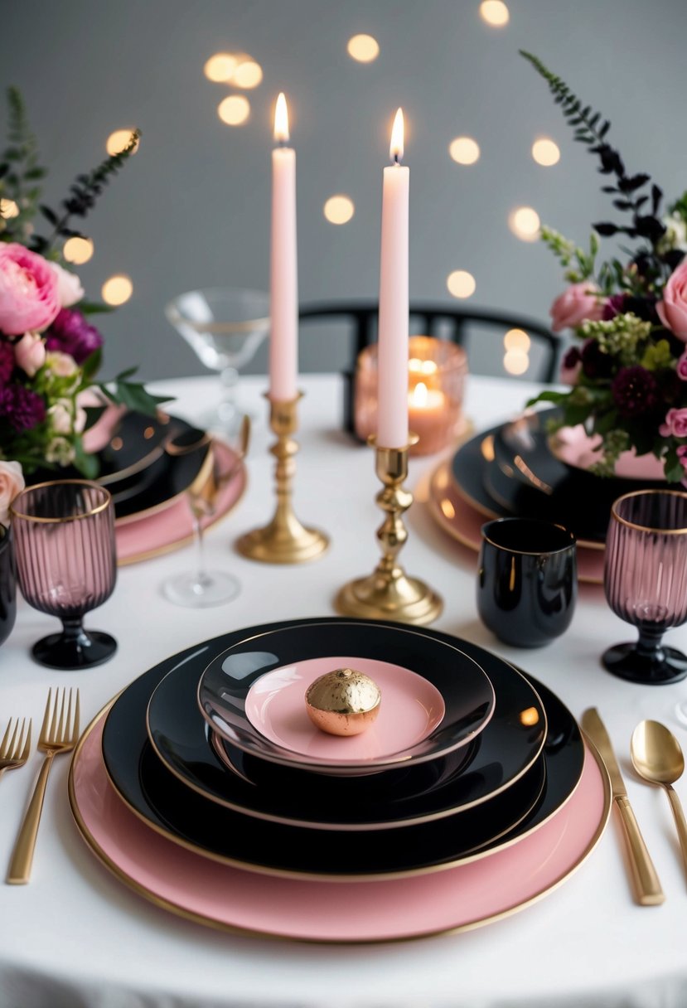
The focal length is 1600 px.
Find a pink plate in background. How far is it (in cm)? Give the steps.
Position in the image: (331, 898)
Endpoints: (85, 841), (565, 878)
Size in pixels = √((565 - 85)² + (878 - 841)²) = 481 px
True size ≈ 27.7 cm
Distance = focal length · true size / size in pixels = 1600 · 27.7 / 481 = 92.1 cm
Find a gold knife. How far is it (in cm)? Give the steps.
Position in the image: (626, 816)
Endpoints: (590, 709), (655, 904)
Size in pixels = √((655 - 590)² + (904 - 709)²) = 206 px
True size ≈ 12.4 cm
Distance = focal length · true size / size in pixels = 1600 · 12.4 / 206 = 96.3 cm
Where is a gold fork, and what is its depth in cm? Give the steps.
Position in the image: (51, 747)
Endpoints: (13, 884), (70, 690)
Size in pixels = √((70 - 13)² + (884 - 690)²) = 202 px
True size ≈ 13.1 cm
Distance = focal length · true size / size in pixels = 1600 · 13.1 / 202 = 103.8 cm
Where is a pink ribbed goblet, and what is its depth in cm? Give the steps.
Position in the image: (68, 564)
Endpoints: (60, 482), (75, 667)
Size in pixels = √((75 - 60)² + (667 - 482)²) = 186 px
True size ≈ 13.3 cm
Distance = focal length · true size / size in pixels = 1600 · 13.3 / 186 = 114.4 cm
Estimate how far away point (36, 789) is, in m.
0.992
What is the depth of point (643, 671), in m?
1.145
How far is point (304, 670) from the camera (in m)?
1.063
